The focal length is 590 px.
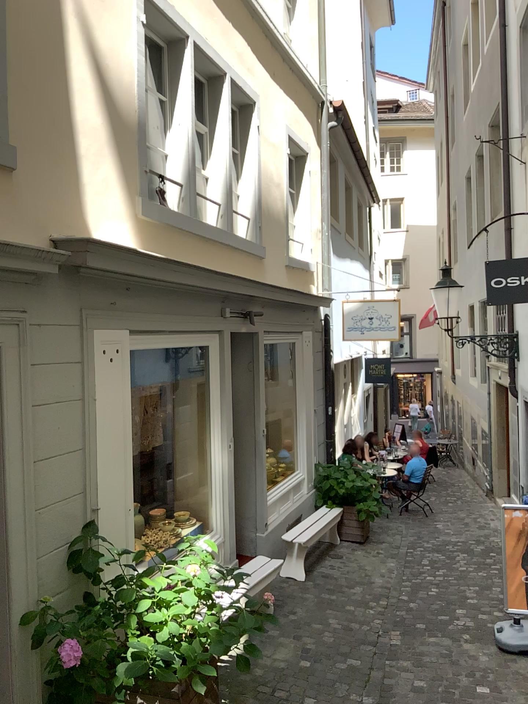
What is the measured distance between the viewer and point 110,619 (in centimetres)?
321

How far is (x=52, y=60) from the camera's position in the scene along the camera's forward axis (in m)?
3.38

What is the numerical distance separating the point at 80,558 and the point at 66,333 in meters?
1.32

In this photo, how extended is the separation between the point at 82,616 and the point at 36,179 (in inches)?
95.7

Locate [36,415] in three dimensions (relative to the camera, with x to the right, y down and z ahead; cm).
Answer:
(-126, 36, 323)

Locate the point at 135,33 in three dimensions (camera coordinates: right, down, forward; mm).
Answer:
(-936, -2277, 4215)

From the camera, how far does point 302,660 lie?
14.8ft

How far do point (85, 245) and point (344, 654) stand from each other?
362cm

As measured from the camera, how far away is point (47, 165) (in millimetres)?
3332

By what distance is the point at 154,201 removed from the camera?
447 cm

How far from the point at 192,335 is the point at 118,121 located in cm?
174

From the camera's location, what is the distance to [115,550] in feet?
11.8

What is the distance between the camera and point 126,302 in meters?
4.11

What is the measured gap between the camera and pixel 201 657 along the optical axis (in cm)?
311

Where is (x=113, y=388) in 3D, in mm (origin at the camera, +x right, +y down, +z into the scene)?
(-1024, 254, 3945)

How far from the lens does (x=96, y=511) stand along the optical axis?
3764 mm

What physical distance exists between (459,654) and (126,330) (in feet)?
11.7
